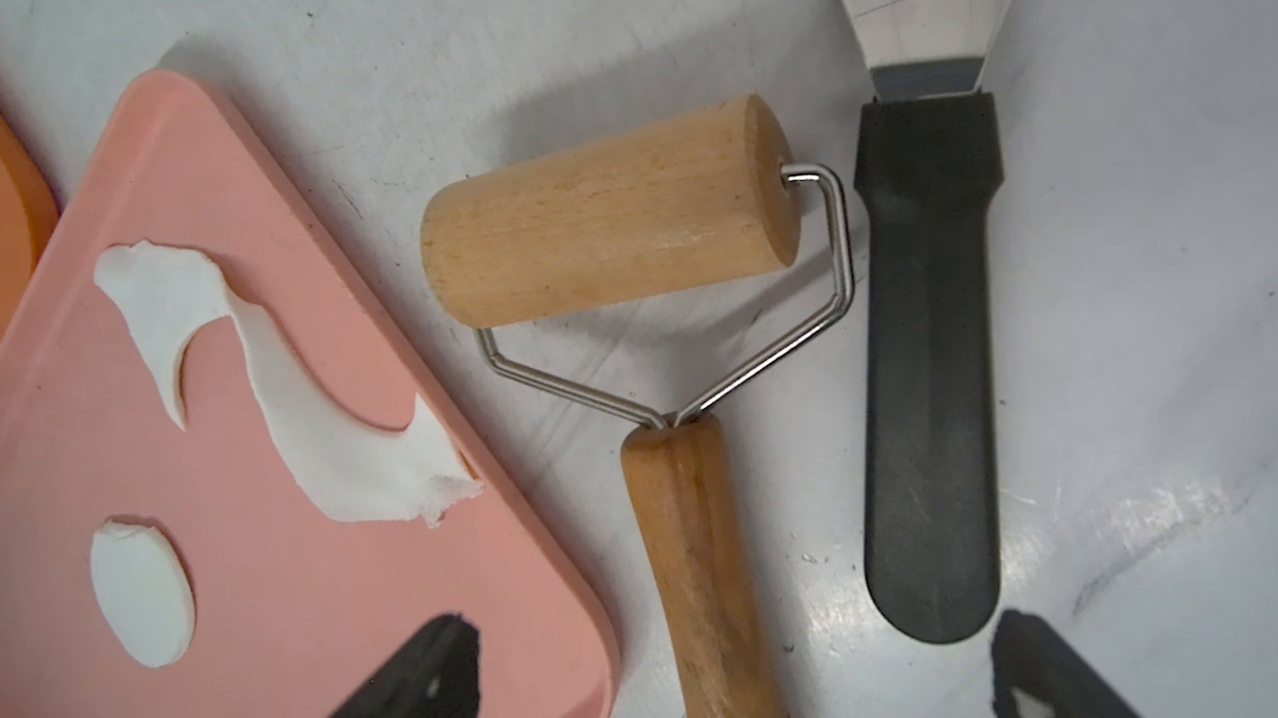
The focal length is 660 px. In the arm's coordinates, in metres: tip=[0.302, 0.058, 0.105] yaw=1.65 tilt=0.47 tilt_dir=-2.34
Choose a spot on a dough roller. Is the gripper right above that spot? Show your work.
Dough roller: pixel (610, 210)
Spot straight below the gripper: (847, 437)
Offset right in the picture ~ -0.050 m
Offset up in the picture ~ 0.058 m
Picture right, in the arm's axes = (cos(yaw), sin(yaw)) = (cos(1.65), sin(1.65)) = (-0.079, 0.997)
Picture up, in the arm's axes = (-sin(yaw), cos(yaw)) = (-0.997, -0.079)
Move = offset right * picture right + offset up * picture up = -0.050 * (-0.079, 0.997) + 0.058 * (-0.997, -0.079) = (-0.054, -0.054) m
Goal = tip + move = (0.302, 0.058) + (-0.054, -0.054) = (0.248, 0.004) m
Distance to move = sqrt((-0.054)**2 + (-0.054)**2) = 0.076 m
Lined up (within 0.02 m)? 0.076 >= 0.02, so no
